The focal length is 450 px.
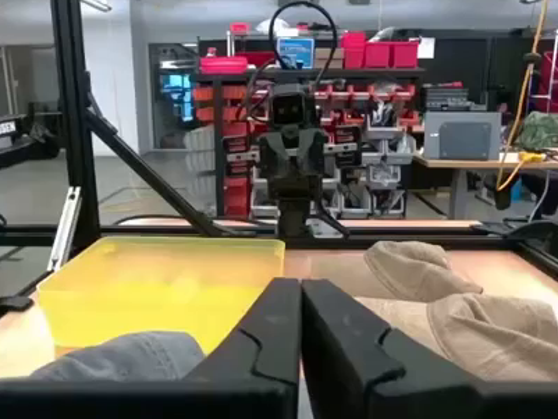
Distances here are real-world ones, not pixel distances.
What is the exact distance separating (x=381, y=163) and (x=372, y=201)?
0.690ft

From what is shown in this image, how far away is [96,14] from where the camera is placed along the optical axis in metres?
4.130

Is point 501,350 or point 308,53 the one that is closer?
point 501,350

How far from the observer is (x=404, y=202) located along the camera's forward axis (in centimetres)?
218.4

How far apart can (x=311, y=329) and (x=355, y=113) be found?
210.4cm

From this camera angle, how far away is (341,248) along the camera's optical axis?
2.451 feet

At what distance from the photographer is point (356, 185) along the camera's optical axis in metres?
2.217

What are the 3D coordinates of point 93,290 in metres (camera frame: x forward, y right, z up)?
(0.554, -0.235, -0.102)

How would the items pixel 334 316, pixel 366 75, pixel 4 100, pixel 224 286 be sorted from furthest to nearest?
pixel 4 100, pixel 366 75, pixel 224 286, pixel 334 316

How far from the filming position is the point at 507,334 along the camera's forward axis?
14.90 inches

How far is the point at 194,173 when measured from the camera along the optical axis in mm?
2597

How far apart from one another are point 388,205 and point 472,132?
1.560ft

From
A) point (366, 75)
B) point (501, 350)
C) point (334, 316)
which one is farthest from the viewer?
point (366, 75)

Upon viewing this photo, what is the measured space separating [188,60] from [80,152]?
3.887 metres

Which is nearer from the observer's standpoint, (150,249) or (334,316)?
(334,316)

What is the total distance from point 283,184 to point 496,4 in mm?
4236

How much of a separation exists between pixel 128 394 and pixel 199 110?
252.6 cm

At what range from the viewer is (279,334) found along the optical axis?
7.0cm

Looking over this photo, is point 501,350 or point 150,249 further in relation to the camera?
point 150,249

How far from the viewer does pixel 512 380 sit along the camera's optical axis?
0.349m

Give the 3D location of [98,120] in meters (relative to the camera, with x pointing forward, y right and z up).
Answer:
(0.701, -0.290, 0.142)

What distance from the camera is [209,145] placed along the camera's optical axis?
8.126 ft

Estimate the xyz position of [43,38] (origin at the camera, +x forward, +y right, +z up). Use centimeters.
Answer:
(412.9, -224.3, 163.1)
